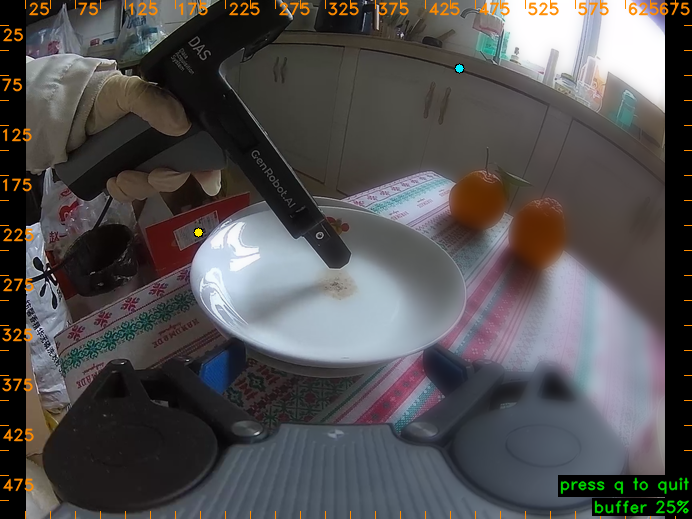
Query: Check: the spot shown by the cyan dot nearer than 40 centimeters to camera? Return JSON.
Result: {"answer": false}
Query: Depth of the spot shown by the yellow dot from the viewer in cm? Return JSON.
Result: {"answer_cm": 72.2}
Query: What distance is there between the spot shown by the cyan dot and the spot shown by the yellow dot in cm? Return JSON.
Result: {"answer_cm": 95.5}
